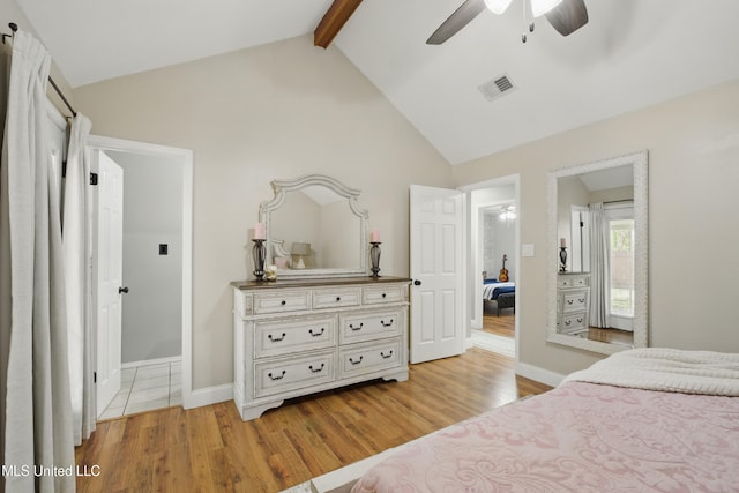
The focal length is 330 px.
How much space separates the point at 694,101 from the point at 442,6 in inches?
77.1

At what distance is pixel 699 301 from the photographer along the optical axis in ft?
7.54

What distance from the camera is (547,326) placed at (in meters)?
3.16

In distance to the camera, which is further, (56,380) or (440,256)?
(440,256)

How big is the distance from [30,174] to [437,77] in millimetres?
3110

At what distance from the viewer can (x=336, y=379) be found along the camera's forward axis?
280 centimetres

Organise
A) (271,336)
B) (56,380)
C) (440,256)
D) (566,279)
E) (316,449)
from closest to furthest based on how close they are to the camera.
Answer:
1. (56,380)
2. (316,449)
3. (271,336)
4. (566,279)
5. (440,256)

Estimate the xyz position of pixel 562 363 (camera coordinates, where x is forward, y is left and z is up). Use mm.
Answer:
(3039, -1804, -1088)

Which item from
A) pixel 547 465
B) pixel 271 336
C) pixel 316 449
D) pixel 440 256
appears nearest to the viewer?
pixel 547 465

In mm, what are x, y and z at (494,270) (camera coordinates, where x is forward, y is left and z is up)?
(8875, -3412, -660)

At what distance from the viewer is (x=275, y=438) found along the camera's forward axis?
2.20 m

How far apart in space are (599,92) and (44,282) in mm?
3658

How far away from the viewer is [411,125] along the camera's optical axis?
3.93 meters

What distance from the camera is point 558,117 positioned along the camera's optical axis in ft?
9.75

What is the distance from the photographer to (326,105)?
333 centimetres

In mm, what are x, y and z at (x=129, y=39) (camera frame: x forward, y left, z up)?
(2102, 1545, 1333)

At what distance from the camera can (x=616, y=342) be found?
271cm

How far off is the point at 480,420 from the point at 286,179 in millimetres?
2584

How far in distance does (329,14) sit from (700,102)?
293 centimetres

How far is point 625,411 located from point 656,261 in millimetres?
1953

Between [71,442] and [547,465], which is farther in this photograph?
[71,442]

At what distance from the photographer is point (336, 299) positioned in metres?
2.81

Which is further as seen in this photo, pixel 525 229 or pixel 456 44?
pixel 525 229
